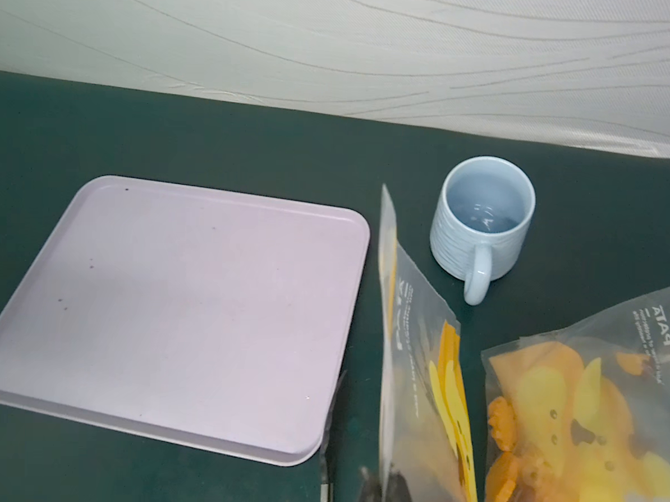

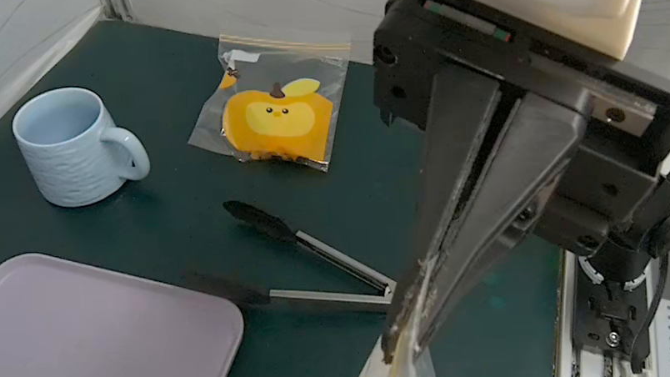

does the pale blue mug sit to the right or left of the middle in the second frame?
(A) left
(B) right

(A) left

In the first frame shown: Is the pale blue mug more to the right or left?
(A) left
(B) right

(B) right

